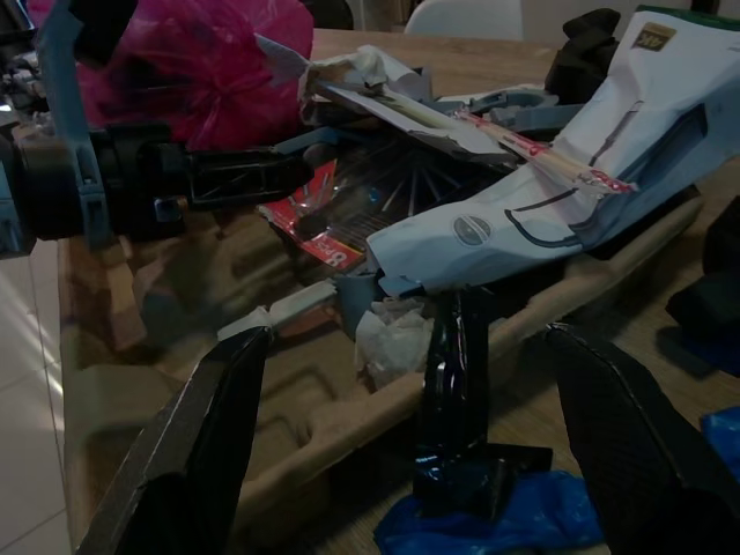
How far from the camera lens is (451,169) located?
0.890ft

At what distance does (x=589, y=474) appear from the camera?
0.275 feet

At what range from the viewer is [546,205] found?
21.0 cm

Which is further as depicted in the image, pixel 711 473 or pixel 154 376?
pixel 154 376

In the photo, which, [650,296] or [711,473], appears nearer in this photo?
[711,473]

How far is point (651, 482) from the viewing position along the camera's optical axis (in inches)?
2.63

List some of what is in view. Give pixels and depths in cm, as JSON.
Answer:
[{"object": "crumpled tissue", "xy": [394, 334], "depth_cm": 18.5}, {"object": "black strip", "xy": [453, 382], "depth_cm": 16.1}, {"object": "blue plastic scrap", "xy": [510, 522], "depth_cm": 14.9}]

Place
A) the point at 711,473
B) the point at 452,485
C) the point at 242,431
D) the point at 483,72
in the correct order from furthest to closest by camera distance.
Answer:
the point at 483,72 → the point at 452,485 → the point at 242,431 → the point at 711,473

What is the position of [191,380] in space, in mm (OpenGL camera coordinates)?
(-31, -19, -81)

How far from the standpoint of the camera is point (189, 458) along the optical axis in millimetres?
66

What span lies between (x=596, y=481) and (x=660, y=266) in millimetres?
209

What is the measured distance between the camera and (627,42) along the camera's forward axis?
8.84 inches

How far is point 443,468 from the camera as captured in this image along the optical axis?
0.15 metres

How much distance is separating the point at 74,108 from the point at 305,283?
0.454ft

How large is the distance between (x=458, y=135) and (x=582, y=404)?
189mm

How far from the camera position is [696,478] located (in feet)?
0.20

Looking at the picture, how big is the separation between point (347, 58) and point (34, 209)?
0.658 ft

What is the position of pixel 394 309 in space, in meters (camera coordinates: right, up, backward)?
(0.012, -0.016, -0.203)
